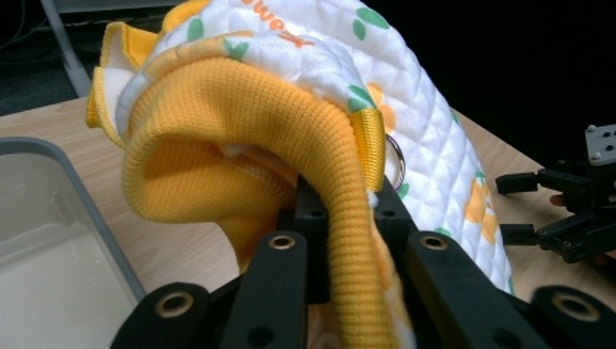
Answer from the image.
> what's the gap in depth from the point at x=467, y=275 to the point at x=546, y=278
252 mm
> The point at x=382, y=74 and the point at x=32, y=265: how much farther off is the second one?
116 mm
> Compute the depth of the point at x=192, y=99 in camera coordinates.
83 mm
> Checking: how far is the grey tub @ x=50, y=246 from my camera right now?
248 mm
